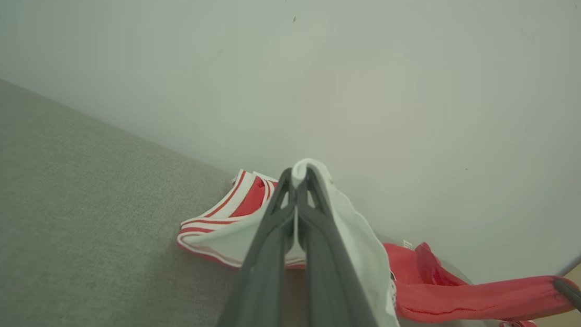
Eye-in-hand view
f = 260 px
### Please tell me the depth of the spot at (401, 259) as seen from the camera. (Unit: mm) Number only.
437

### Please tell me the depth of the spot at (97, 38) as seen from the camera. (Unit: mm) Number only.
423

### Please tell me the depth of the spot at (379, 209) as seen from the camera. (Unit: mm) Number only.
688

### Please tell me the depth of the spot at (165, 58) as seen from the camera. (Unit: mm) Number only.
453

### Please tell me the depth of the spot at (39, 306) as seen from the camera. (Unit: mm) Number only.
138

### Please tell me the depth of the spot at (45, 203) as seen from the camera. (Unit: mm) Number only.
190

